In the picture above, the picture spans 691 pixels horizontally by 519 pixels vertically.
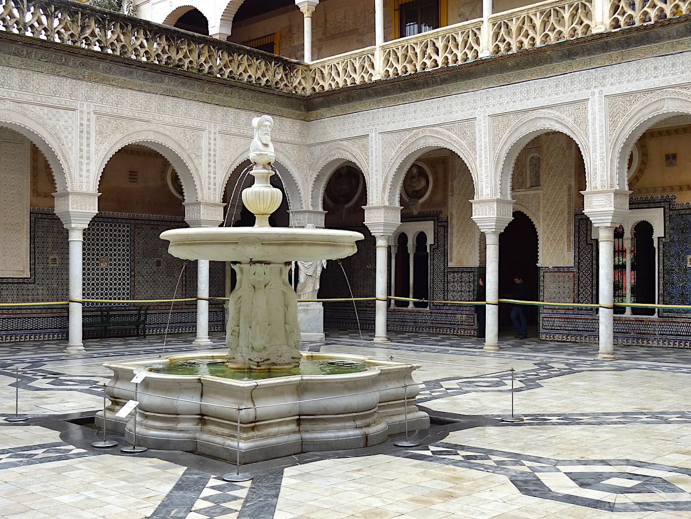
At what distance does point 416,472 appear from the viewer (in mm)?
4246

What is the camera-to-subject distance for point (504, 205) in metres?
11.0

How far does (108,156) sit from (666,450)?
8.22m

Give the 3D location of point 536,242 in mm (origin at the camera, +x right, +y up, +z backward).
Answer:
(3655, 326, -15625)

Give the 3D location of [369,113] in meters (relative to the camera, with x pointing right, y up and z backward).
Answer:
(0.36, 2.19, -12.25)

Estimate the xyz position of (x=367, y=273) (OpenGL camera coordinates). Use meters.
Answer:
(0.41, -0.26, -15.08)

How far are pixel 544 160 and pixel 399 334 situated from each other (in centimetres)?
376

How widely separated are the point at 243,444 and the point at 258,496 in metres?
0.76

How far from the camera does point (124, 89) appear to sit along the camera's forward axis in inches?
432

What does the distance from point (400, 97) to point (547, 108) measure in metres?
2.38

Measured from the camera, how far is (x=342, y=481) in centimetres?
407

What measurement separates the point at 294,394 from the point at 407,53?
7826mm

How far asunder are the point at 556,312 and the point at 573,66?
4011 mm

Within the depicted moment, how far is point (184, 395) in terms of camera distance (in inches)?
194

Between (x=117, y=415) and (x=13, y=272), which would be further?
(x=13, y=272)

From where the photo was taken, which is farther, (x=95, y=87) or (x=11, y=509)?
(x=95, y=87)

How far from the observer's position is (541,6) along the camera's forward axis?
10164 mm

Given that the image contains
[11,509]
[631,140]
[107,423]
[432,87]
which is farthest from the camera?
[432,87]

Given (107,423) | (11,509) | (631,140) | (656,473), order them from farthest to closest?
(631,140) → (107,423) → (656,473) → (11,509)

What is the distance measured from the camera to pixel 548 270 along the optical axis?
492 inches

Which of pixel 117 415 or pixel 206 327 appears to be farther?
pixel 206 327

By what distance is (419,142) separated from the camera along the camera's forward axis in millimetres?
11703

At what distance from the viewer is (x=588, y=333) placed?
1202 cm
